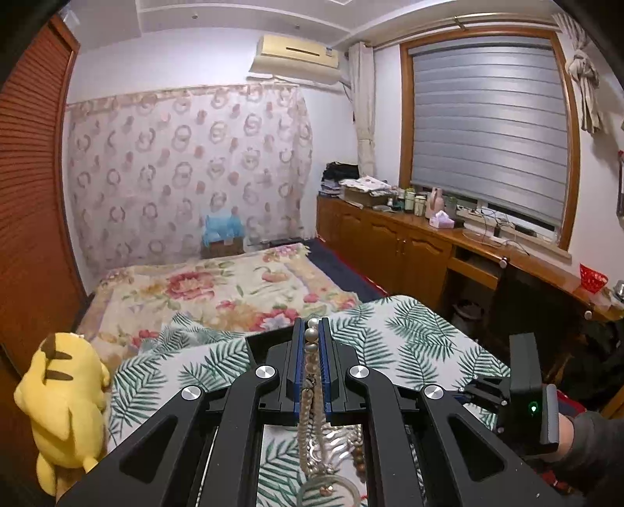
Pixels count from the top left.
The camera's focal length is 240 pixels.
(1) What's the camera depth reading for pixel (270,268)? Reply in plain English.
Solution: Along the camera's viewing axis, pixel (270,268) is 4.4 feet out.
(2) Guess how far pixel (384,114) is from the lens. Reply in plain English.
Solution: Judging by eye, pixel (384,114) is 6.2 feet from the camera.
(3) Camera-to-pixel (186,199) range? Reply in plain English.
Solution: The z-distance from the camera to pixel (186,199) is 5.9 feet.
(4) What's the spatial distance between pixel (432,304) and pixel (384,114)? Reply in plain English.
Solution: Measured point to point, pixel (432,304) and pixel (384,114) are 5.7 feet apart.
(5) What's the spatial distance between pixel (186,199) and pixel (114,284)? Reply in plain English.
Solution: A string stretched from pixel (186,199) to pixel (114,284) would measure 3.5 feet.
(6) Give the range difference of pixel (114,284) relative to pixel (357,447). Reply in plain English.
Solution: In this image, pixel (114,284) is behind pixel (357,447) by roughly 2.4 feet.
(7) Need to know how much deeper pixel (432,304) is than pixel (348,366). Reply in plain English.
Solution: Taking pixel (348,366) as the reference, pixel (432,304) is farther away by 4.4 feet.
